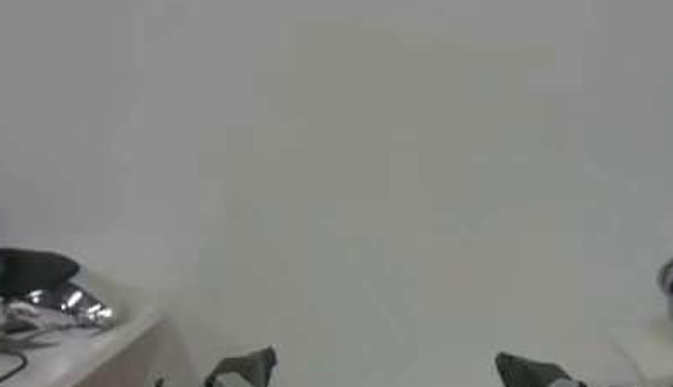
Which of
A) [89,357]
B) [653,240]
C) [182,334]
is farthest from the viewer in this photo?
[182,334]

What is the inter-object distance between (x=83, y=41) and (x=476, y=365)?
639mm

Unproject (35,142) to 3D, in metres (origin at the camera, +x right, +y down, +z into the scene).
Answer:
(-0.386, -0.064, 0.746)

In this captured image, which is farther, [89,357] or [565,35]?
[565,35]

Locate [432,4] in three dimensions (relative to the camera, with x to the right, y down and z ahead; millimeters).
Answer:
(115, -224, 683)

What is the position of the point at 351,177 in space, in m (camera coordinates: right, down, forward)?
(0.020, -0.019, 0.697)

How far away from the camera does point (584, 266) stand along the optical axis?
2.194 feet

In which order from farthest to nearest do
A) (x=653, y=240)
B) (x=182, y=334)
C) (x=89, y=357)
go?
(x=182, y=334)
(x=653, y=240)
(x=89, y=357)

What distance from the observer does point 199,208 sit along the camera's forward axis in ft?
2.364

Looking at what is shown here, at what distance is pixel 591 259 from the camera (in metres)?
0.667

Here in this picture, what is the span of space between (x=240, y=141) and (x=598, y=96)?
435 mm

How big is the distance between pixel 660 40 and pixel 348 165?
1.298ft

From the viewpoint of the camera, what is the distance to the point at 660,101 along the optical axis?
0.656 meters

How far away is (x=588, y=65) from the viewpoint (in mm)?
664

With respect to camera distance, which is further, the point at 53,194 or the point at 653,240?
the point at 53,194

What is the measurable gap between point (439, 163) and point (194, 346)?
39.0 centimetres

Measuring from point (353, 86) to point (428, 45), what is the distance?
0.335ft

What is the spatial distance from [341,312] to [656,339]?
41.6cm

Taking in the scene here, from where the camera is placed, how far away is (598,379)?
2.200ft

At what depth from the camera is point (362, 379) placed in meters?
0.703

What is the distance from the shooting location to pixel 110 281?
0.737 metres

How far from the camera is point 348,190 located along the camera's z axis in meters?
0.698

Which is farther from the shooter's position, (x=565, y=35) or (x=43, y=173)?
(x=43, y=173)
